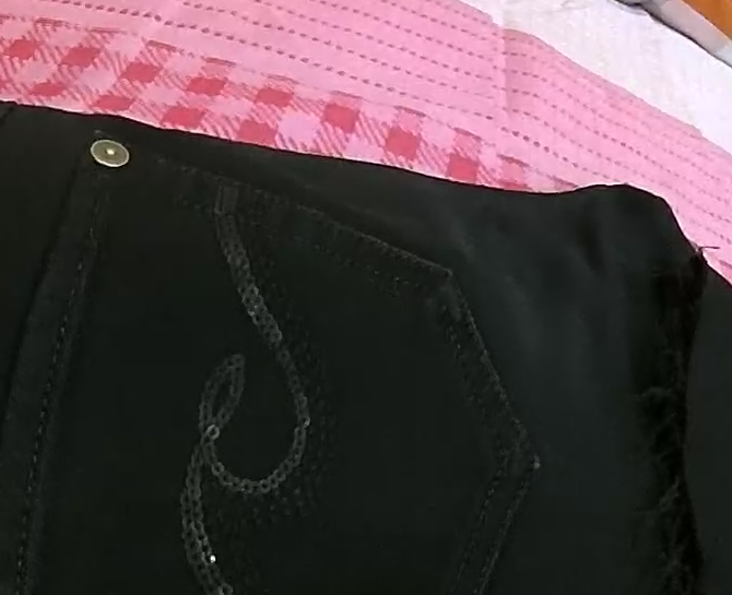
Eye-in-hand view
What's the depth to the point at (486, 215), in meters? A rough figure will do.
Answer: About 0.22 m
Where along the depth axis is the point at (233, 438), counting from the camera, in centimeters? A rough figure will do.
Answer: About 14 cm
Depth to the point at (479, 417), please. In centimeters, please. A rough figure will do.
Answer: About 17 cm
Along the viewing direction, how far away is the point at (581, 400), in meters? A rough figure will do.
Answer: About 0.19 m
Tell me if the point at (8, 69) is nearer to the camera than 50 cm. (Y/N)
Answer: Y
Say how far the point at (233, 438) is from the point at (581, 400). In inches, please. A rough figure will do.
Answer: About 4 in
